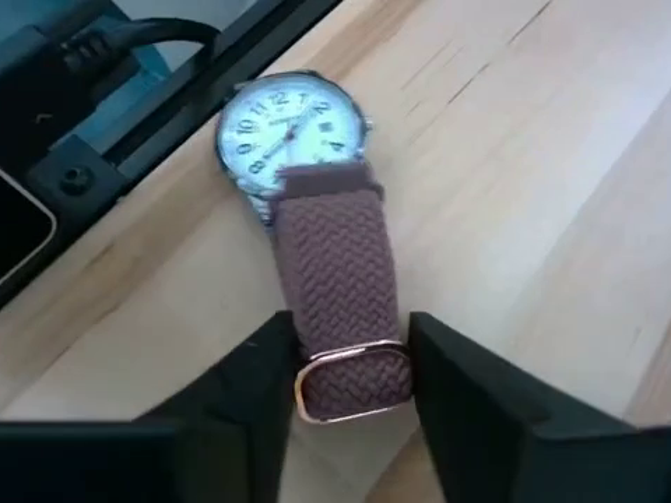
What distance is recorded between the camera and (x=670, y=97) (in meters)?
0.136

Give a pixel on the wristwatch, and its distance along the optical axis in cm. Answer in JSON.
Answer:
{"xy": [312, 238], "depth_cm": 9.5}

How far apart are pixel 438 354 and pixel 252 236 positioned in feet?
0.190

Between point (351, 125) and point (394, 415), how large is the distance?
7.1 centimetres

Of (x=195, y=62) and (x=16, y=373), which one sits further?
(x=195, y=62)

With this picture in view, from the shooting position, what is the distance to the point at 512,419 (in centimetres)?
6.2

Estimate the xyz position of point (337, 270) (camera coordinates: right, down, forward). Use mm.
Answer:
(0, 4, 95)

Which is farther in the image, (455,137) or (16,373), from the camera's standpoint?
(455,137)

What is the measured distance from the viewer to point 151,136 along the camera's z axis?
12.8cm

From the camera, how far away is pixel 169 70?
0.136m

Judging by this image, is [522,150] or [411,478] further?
[522,150]

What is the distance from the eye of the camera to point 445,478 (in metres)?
0.084

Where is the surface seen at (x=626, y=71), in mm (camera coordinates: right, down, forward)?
(86, -53, 139)

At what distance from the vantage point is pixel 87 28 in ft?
0.331

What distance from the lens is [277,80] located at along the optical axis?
4.71 inches

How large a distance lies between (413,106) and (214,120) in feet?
0.191

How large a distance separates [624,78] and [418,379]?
4.39 inches

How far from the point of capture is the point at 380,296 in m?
0.096
